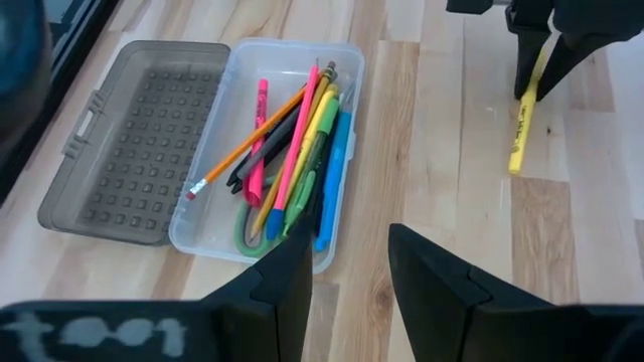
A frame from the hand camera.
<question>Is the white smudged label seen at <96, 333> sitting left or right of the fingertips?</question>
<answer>Going by the photo, left.</answer>
